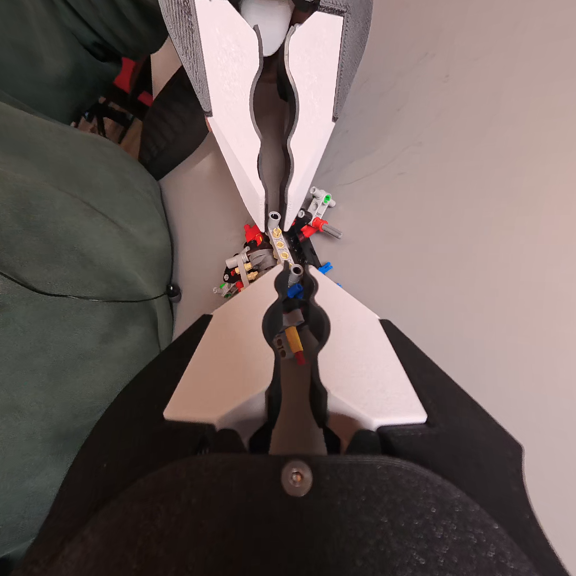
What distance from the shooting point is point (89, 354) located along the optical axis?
0.797 ft

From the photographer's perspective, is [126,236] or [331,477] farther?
[126,236]

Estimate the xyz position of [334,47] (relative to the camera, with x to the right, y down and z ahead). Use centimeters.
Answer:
(2.2, -11.2, 12.6)

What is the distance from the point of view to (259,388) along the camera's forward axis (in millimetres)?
70

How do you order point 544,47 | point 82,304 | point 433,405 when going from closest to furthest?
point 433,405 < point 544,47 < point 82,304

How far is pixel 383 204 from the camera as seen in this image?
16.3 centimetres

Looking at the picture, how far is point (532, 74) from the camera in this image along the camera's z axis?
123 mm

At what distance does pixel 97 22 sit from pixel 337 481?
40.2 cm

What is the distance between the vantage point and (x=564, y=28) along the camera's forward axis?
0.385 feet

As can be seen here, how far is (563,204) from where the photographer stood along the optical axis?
10.9 cm

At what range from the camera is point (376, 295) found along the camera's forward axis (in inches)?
6.18

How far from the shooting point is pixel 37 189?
0.807ft

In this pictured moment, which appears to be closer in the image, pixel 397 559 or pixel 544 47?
pixel 397 559

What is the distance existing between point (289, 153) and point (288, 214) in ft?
0.108

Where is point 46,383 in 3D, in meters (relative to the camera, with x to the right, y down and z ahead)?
(-0.188, 0.075, 0.217)

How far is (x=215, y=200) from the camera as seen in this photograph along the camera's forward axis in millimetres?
292

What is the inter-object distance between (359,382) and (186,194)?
333 mm

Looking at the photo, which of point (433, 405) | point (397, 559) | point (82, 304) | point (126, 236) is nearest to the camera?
point (397, 559)

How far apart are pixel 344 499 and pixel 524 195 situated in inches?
5.72

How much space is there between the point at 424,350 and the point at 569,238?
7.6 centimetres

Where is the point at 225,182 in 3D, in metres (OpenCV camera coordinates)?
(-0.064, -0.110, 0.284)

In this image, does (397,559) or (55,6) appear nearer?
(397,559)

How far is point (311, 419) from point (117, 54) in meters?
0.423
